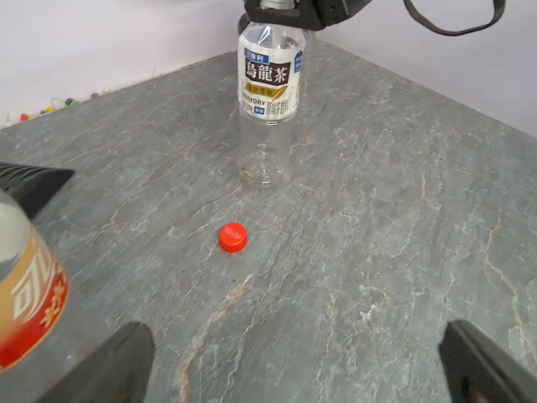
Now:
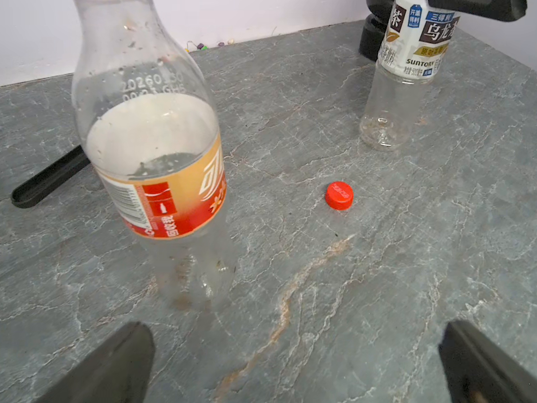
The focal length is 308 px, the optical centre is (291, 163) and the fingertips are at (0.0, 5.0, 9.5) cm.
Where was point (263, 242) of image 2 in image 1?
[155, 312]
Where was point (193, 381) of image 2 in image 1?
out of view
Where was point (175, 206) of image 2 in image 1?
out of view
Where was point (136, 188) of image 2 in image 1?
out of view
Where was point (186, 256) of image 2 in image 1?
[39, 374]
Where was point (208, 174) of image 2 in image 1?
[21, 293]
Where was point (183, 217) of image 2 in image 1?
[0, 349]
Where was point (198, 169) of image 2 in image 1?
[0, 296]
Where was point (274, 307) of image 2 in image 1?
[172, 383]
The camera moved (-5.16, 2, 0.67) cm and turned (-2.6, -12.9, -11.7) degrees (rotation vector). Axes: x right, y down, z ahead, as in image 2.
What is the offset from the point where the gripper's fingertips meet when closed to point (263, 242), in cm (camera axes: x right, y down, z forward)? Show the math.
Match in image 1: (155, 312)
Lens distortion: small
Without the rotation = (155, 312) rotated by (2.6, 12.9, 11.7) degrees = (210, 264)
Parallax in x = 210 - 263 = -53 px
Pixels from centre = 210 - 291 = -81 px
Depth = (focal length · move right - pixels from centre · move ahead) / parallax = (308 · (-5.16) - (-81) · 0.67) / (-53) = (-1589.28 - (-54.27)) / (-53) = -1535.01 / (-53) = 29.0 cm
Right of the camera ≈ -2.6 cm
Down from the camera ≈ 7.0 cm
From the fingertips = (right, down, depth) - fingertips = (-2.6, 7.0, 29.0) - (0.0, 5.0, 9.5) = (-2.6, 2.0, 19.5) cm
Between the fingers? no
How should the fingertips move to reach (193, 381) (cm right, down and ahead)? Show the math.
Match in image 1: out of view, so can't triangulate
Depth by eye ≈ 22.0 cm
Right of the camera ≈ -7.0 cm
Down from the camera ≈ 14.6 cm
From the fingertips = (right, down, depth) - fingertips = (-7.0, 14.6, 22.0) - (0.0, 5.0, 9.5) = (-7.0, 9.6, 12.5) cm
Between the fingers? no
